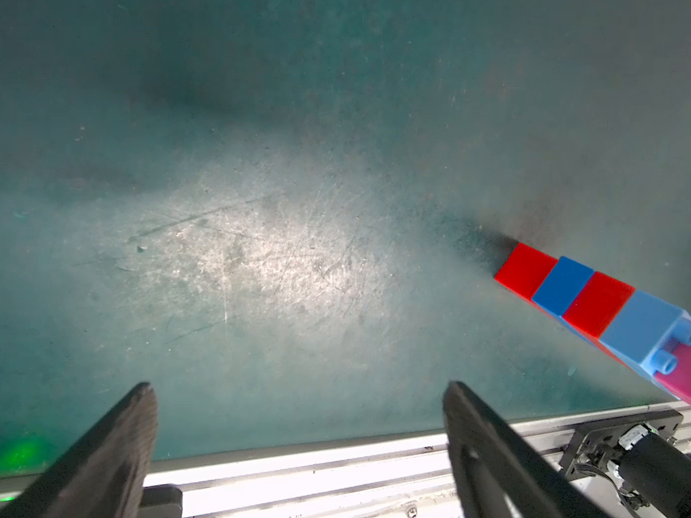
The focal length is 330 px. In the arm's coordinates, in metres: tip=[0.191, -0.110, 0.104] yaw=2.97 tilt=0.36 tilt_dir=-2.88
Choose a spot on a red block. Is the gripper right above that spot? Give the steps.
Red block: at (585, 299)
Spot straight below the gripper: (244, 265)
Error right in the picture: about 0.175 m
Error up in the picture: about -0.019 m
Picture right, in the arm's axes = (cos(yaw), sin(yaw)) = (cos(2.97), sin(2.97)) = (-0.985, 0.171)
Picture up, in the arm's axes = (-sin(yaw), cos(yaw)) = (-0.171, -0.985)
Move = error right * picture right + error up * picture up = 0.175 * (-0.985, 0.171) + (-0.019) * (-0.171, -0.985) = (-0.169, 0.049) m
Target = tip + move = (0.191, -0.110) + (-0.169, 0.049) = (0.022, -0.061) m
Length of the move = sqrt((-0.169)^2 + 0.049^2) = 0.176 m
Lined up (within 0.02 m)? 0.176 >= 0.02, so no
